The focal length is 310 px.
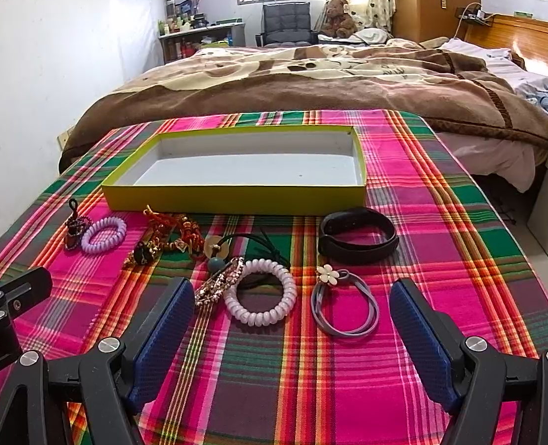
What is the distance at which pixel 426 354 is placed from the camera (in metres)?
0.076

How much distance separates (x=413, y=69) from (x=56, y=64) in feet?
6.191

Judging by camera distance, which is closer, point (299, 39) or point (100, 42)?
point (100, 42)

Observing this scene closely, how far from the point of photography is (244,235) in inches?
9.78

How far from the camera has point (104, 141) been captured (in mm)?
500

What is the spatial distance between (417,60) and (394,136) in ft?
3.424

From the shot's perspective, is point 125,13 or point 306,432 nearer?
point 306,432

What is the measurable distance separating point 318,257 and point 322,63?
3.587 feet

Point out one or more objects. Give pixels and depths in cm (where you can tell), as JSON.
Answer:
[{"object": "red-gold charm", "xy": [173, 230], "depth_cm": 28.1}, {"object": "empty yellow-green box", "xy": [237, 198], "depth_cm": 27.8}, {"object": "gold hair clip", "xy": [217, 283], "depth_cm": 21.7}, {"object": "flower", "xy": [344, 302], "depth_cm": 20.2}, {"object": "black wristband", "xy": [359, 236]}]

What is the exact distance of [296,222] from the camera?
10.88 inches

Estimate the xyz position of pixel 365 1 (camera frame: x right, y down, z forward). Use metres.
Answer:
(0.841, -2.070, 2.228)

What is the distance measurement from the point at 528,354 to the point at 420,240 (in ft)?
0.449

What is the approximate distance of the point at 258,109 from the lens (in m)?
0.821

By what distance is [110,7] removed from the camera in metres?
1.577

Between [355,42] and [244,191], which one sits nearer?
[244,191]

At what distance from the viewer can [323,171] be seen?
341 mm

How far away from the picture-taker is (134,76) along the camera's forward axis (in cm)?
206.7

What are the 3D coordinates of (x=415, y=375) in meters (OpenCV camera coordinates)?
(0.082, 0.092, 0.151)
